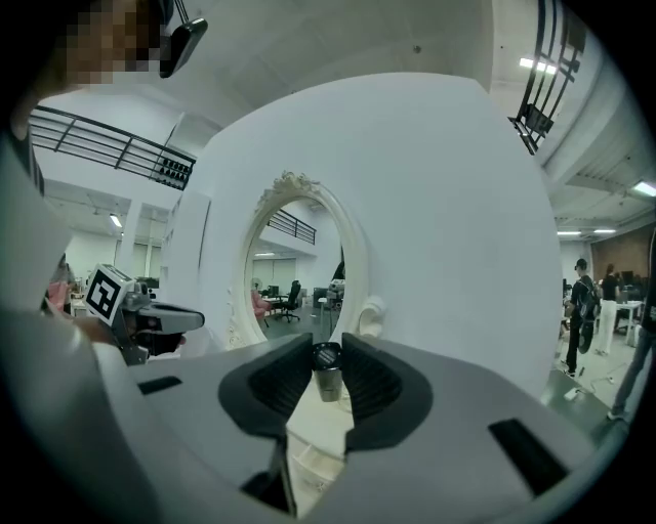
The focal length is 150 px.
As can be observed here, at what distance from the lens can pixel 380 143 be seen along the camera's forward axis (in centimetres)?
41.6

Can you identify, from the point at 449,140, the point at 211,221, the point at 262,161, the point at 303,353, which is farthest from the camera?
the point at 211,221

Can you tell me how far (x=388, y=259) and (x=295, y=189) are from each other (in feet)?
1.22

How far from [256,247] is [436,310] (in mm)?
658

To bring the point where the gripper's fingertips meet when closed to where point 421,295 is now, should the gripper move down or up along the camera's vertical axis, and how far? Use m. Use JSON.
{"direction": "down", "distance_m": 0.030}

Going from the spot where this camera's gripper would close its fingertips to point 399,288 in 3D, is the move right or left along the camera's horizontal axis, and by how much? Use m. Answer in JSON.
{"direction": "right", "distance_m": 0.179}

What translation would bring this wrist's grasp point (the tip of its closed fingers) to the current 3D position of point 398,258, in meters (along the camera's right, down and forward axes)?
(0.180, -0.056, 0.252)

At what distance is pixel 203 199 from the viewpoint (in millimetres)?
1080

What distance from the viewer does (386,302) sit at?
35.7 cm

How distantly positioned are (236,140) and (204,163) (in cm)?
118.8

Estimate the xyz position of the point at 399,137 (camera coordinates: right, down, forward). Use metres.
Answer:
(0.227, -0.388, 0.390)

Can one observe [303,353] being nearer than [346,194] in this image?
Yes

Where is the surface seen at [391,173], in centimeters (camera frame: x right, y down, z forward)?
(18.2, -24.7, 39.2)

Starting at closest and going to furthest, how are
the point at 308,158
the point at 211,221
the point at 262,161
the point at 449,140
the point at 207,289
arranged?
the point at 449,140
the point at 308,158
the point at 262,161
the point at 207,289
the point at 211,221

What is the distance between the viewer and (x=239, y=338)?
1.784 feet

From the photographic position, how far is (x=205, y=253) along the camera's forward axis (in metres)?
1.00

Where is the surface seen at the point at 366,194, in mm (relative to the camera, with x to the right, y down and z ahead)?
(112, -187, 419)

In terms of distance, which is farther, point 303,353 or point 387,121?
point 387,121

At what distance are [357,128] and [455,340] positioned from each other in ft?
2.38

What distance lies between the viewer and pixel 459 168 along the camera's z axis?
0.995 ft

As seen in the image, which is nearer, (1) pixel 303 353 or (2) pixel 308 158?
(1) pixel 303 353

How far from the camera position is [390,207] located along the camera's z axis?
0.38 meters

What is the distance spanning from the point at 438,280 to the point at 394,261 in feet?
0.37

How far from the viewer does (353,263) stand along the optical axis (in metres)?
0.37

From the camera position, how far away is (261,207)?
0.56 meters

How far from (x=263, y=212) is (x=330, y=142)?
37.9 centimetres

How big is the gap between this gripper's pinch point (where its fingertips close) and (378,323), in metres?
0.28
